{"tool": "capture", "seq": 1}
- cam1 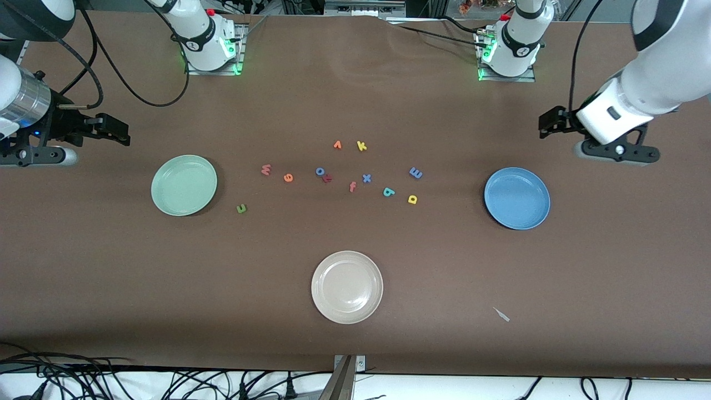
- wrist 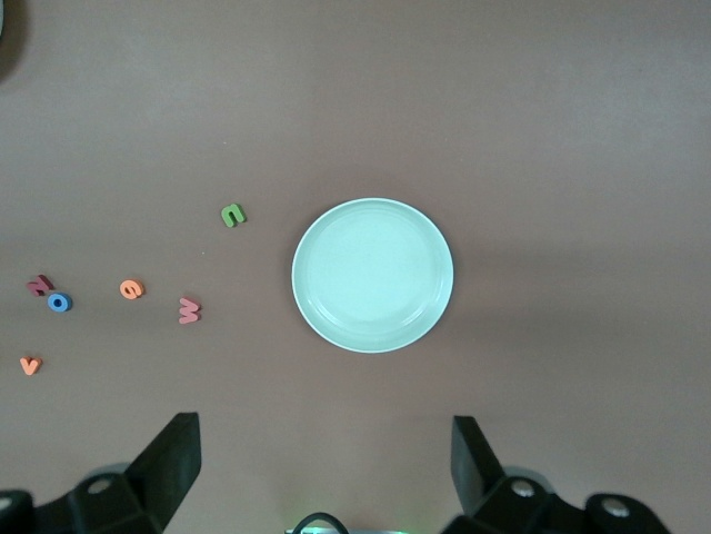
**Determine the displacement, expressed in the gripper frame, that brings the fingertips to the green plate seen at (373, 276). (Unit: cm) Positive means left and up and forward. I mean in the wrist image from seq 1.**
[-3.4, +0.5, +38.7]

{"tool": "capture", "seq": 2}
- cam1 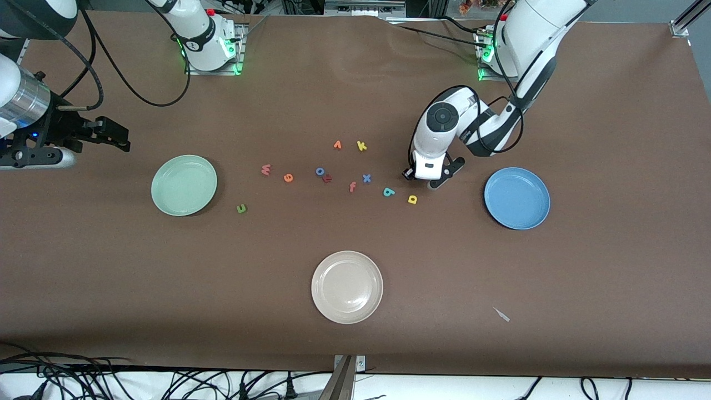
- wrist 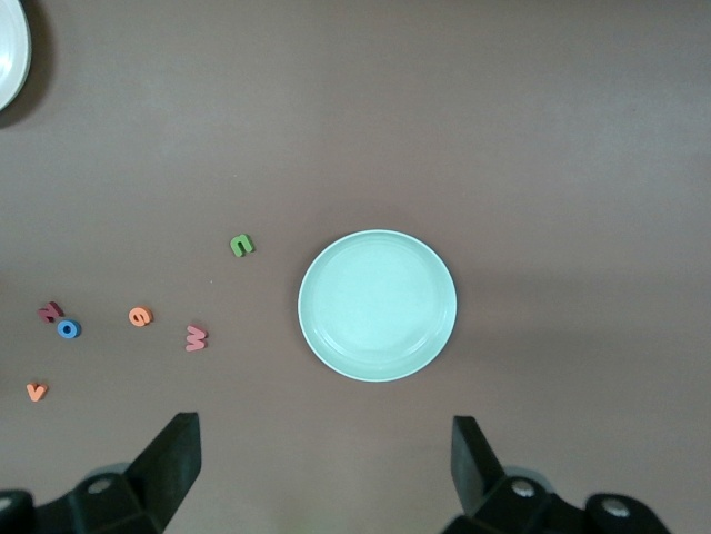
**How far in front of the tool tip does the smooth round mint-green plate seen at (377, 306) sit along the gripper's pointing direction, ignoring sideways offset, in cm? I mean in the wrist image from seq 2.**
39.3

